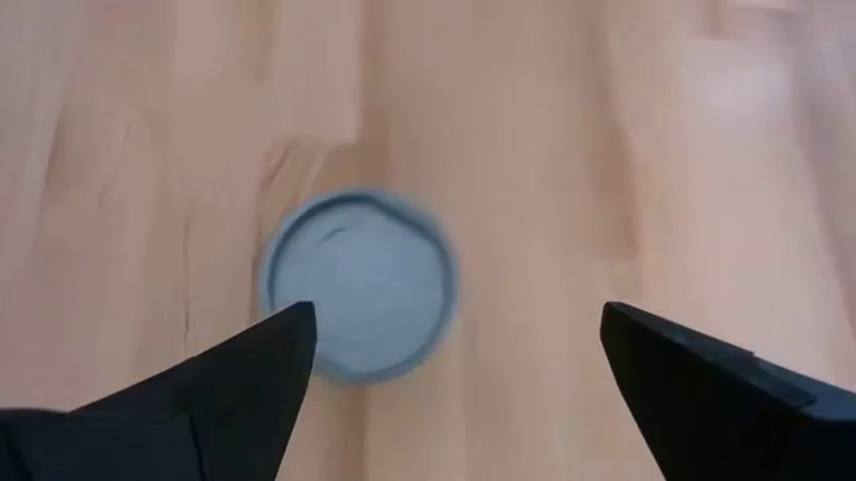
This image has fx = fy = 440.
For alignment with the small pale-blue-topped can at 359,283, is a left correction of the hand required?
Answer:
yep
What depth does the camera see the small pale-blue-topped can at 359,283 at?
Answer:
142 mm
